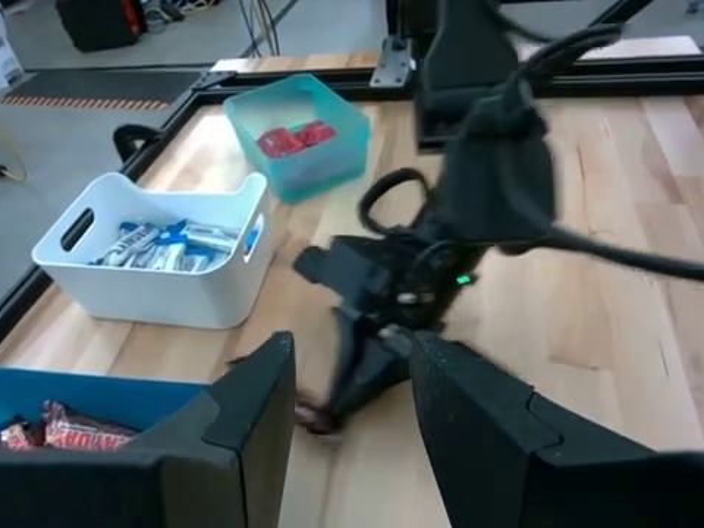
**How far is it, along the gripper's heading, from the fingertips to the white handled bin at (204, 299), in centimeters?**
26.5cm

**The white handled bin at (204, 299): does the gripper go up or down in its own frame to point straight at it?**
down

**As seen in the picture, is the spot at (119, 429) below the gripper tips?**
yes

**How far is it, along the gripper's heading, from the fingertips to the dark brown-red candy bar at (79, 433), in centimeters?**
17.8cm

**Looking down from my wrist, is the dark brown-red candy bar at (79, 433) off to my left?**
yes

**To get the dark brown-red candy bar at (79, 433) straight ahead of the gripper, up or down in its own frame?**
down

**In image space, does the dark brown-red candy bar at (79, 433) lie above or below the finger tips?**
below

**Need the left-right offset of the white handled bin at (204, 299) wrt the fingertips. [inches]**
left 3.9in

